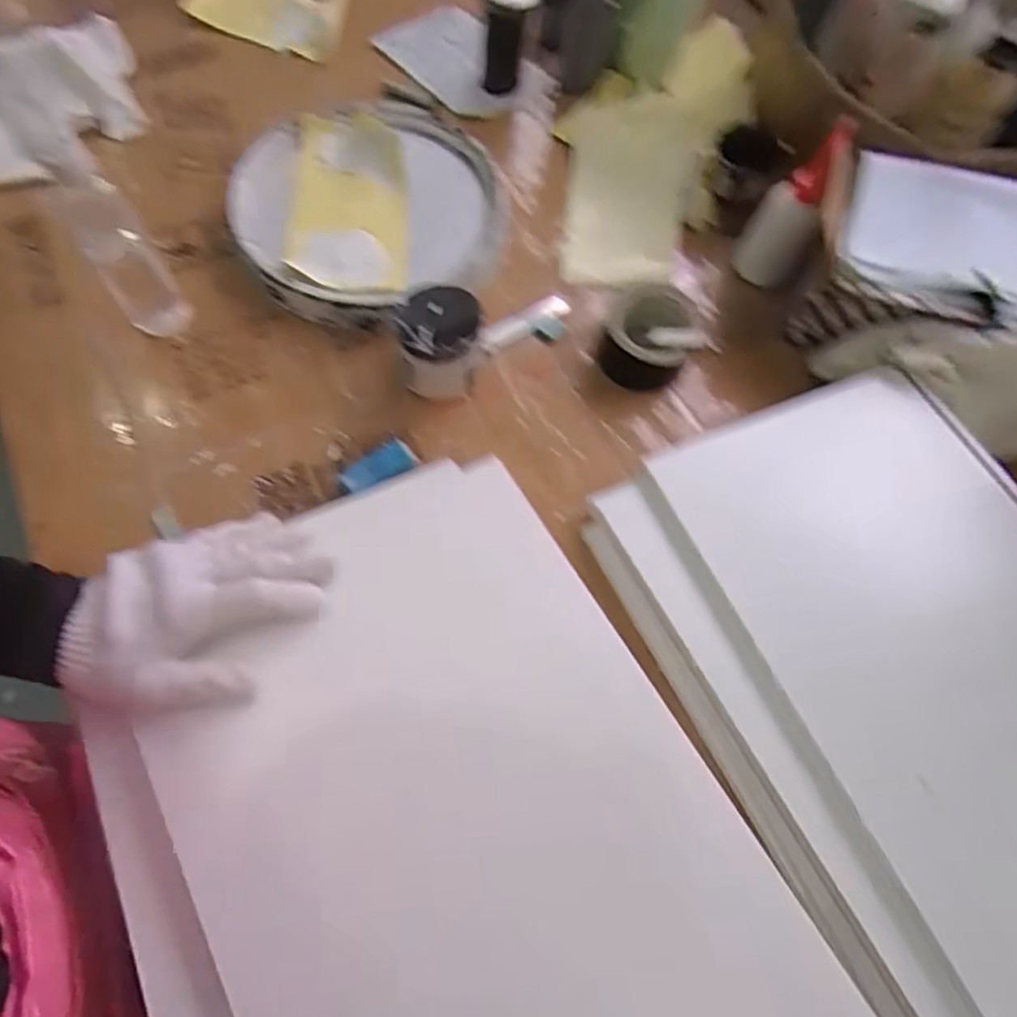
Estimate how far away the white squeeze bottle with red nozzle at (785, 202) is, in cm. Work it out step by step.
Endpoints: (844, 117), (752, 286)
Real size ≈ 19.6 cm
Size in pixels = √((844 - 752)² + (286 - 117)²) = 192 px
Focal length ≈ 600 px
Depth = focal length × real size / size in pixels = 600 × 19.6 / 192 = 61.2 cm
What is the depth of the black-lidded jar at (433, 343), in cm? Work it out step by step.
Endpoints: (438, 285), (438, 401)
Real size ≈ 11.3 cm
Size in pixels = 401 - 285 = 116 px
Depth = focal length × real size / size in pixels = 600 × 11.3 / 116 = 58.4 cm
